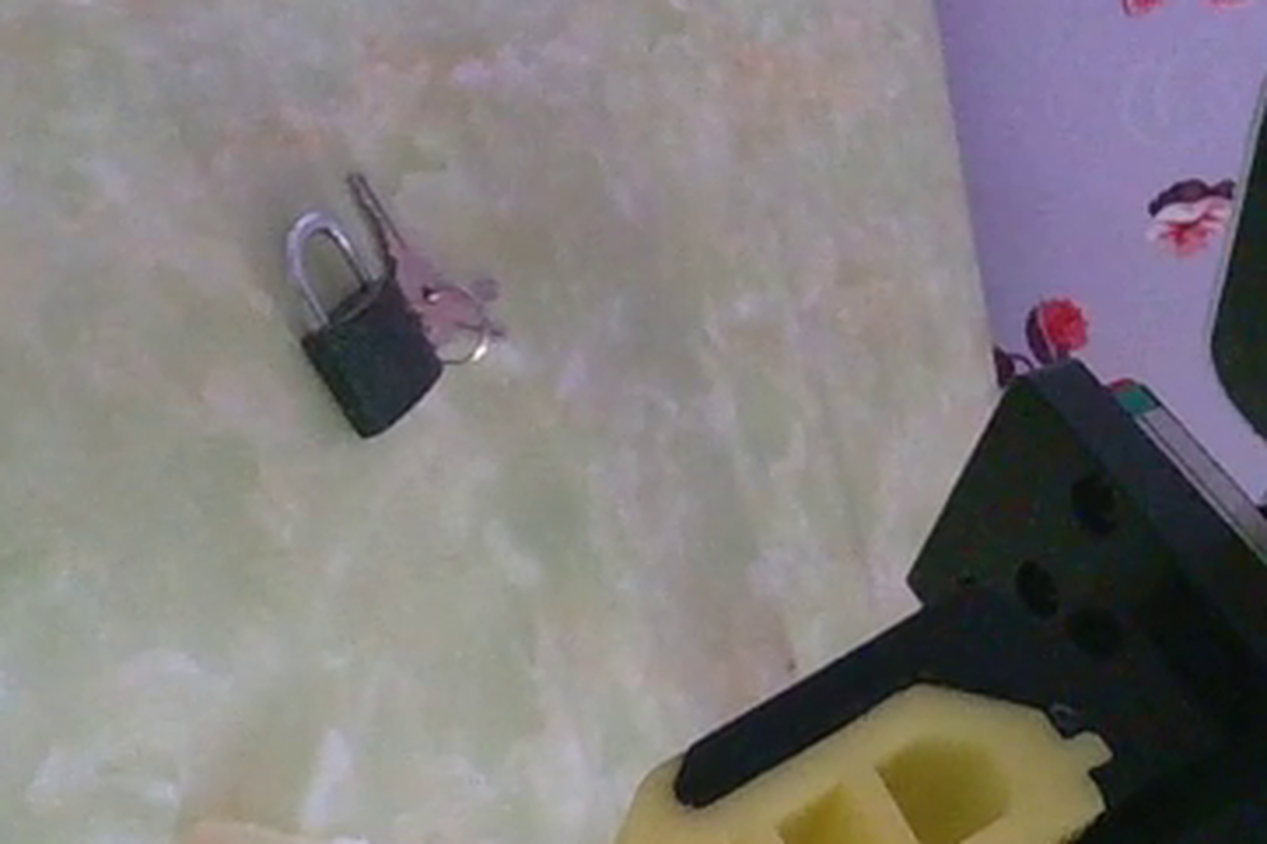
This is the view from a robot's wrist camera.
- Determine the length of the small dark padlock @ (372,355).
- Approximately 5 cm.
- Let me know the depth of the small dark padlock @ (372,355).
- Approximately 33 cm.
